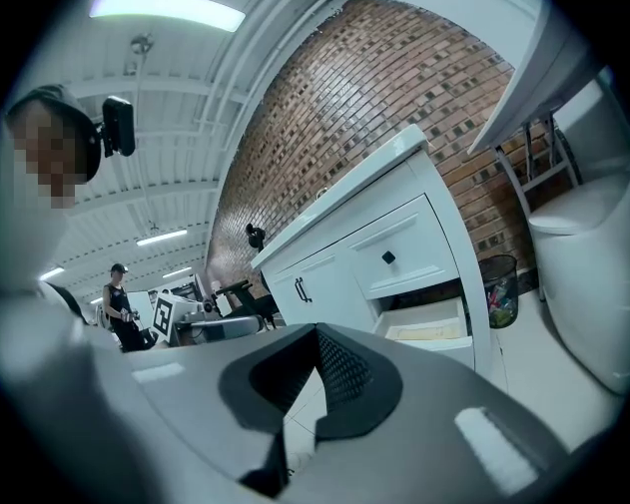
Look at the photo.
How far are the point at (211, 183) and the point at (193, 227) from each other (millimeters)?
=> 1469
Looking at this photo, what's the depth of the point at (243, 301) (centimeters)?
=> 95.1
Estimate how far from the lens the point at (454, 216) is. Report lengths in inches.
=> 10.2
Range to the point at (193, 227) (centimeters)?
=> 310.4
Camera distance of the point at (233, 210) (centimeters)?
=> 212.9
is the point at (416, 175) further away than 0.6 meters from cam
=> No
